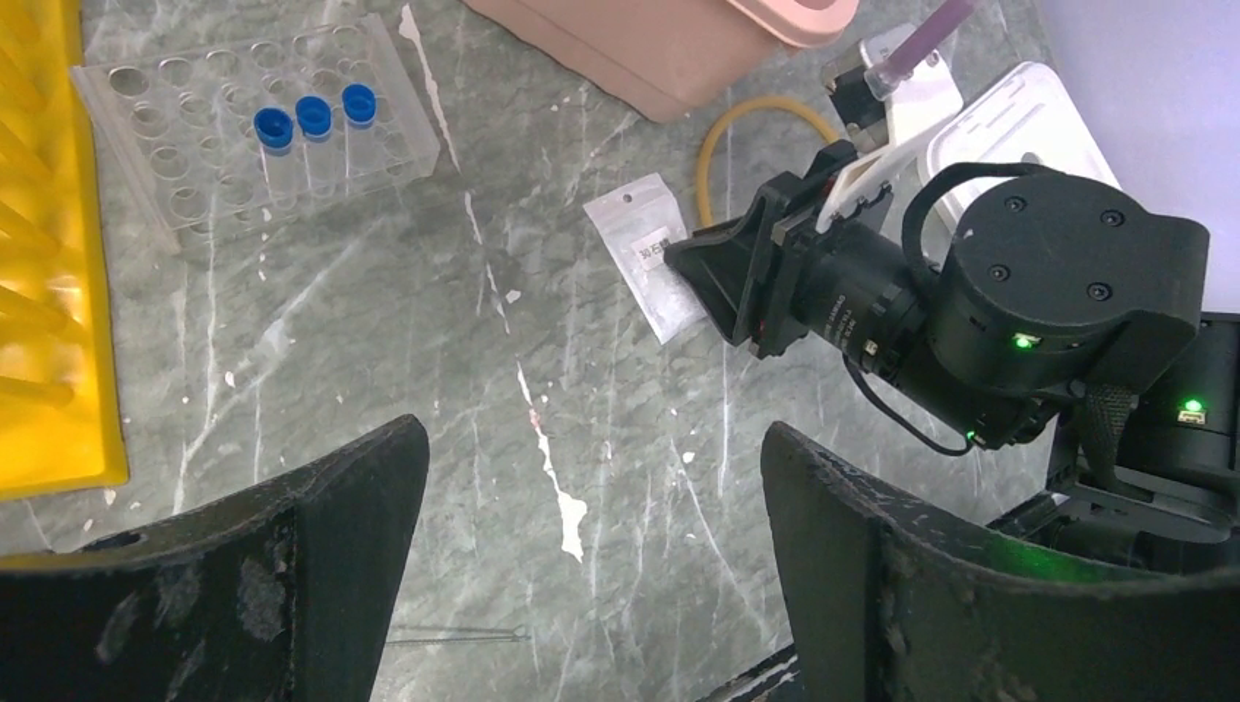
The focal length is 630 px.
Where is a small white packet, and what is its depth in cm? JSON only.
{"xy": [635, 212], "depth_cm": 39.2}
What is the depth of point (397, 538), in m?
0.13
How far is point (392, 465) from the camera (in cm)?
12.6
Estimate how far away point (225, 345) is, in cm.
29.6
